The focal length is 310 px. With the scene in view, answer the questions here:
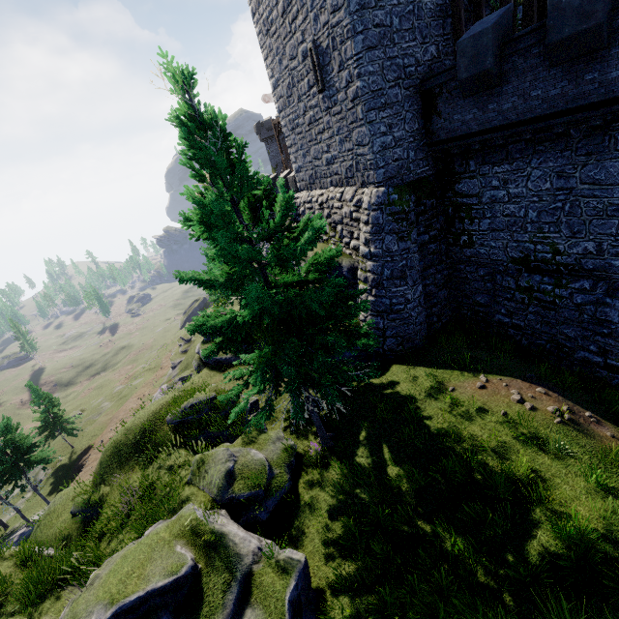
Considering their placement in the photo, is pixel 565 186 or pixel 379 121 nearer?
pixel 565 186

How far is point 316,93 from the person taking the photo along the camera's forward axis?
52.0ft

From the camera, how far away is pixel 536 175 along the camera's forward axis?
470 inches

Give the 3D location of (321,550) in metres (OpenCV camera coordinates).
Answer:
(0.36, 7.13, 9.15)

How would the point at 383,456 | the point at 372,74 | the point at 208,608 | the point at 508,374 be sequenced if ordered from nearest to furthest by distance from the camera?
the point at 208,608 → the point at 383,456 → the point at 508,374 → the point at 372,74

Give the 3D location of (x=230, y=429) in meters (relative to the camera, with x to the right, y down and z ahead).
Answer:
(-3.55, 5.42, 13.92)

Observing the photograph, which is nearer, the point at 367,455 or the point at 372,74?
the point at 367,455

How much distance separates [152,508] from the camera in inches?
419

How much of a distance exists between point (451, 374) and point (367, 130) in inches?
441

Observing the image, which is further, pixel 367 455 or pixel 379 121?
pixel 379 121

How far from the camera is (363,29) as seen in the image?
39.6 ft

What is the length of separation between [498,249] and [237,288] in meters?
13.6

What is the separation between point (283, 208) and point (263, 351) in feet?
12.4

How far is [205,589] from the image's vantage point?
24.7 feet

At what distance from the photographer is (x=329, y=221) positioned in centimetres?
1844

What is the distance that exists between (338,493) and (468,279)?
12.2m

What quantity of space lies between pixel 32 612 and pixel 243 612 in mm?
6989

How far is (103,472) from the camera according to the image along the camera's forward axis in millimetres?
15016

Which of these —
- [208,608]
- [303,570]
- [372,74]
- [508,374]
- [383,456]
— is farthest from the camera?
[372,74]

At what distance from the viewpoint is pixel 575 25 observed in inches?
342

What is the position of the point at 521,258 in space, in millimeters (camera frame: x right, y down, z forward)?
(9448, -2260, 13773)

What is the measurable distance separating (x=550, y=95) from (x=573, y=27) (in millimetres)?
1771

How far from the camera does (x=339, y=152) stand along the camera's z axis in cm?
1616
